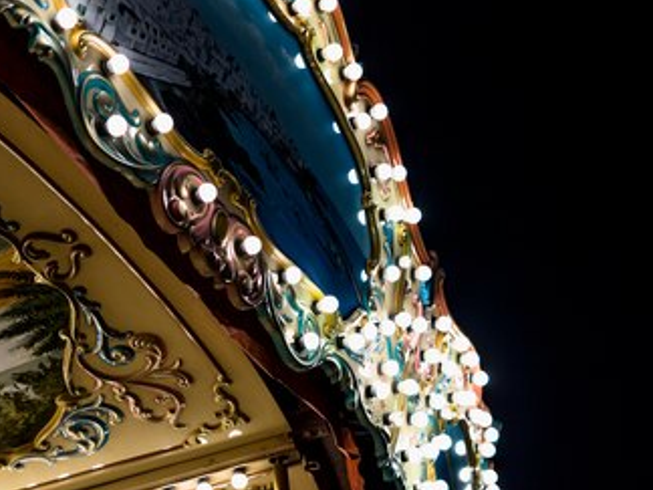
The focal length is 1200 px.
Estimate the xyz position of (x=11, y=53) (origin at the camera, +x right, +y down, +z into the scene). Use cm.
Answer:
(-81, -50, 309)

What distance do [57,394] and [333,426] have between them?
1.19m

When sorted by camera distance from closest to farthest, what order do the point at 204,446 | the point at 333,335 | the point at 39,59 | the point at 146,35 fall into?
the point at 39,59 < the point at 146,35 < the point at 333,335 < the point at 204,446

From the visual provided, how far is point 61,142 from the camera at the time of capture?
128 inches

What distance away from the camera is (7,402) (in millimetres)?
4850

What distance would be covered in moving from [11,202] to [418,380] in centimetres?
206

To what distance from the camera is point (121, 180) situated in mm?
3393

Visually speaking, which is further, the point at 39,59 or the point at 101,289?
the point at 101,289

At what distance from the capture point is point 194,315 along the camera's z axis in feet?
14.7

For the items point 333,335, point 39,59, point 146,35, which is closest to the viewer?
point 39,59

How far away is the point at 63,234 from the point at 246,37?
37.1 inches

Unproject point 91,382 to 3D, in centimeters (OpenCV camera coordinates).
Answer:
(-94, 55, 475)

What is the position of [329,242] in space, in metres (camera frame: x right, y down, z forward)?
(0.01, -0.01, 4.69)

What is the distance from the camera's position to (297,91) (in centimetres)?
457

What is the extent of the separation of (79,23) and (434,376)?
2779 millimetres

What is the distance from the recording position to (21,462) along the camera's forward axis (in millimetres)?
5164

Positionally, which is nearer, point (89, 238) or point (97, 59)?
point (97, 59)

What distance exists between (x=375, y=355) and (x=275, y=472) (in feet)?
2.65

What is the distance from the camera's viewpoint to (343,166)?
4951 millimetres

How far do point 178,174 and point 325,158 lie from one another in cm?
135

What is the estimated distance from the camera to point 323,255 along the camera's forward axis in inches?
180

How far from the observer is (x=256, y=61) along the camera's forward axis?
433 cm
